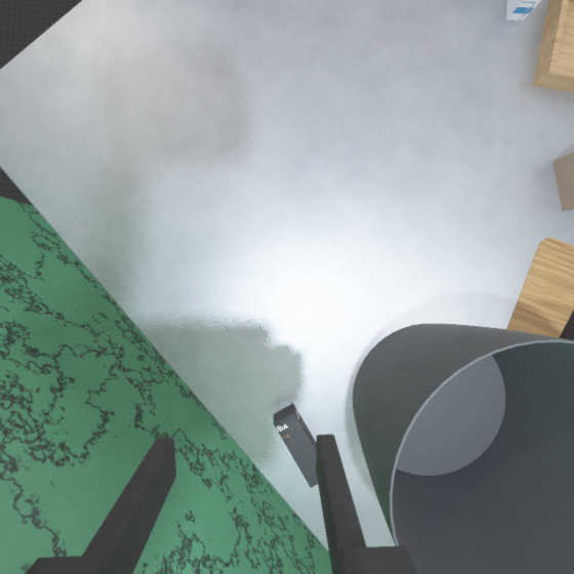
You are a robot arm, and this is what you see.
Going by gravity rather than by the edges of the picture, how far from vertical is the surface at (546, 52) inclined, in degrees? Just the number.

0

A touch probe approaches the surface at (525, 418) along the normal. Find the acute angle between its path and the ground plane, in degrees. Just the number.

7

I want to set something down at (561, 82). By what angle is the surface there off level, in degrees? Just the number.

90

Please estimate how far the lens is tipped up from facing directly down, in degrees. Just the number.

2

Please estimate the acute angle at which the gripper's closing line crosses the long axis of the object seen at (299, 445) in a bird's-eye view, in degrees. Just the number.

61

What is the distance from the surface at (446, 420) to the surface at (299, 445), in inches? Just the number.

6.1

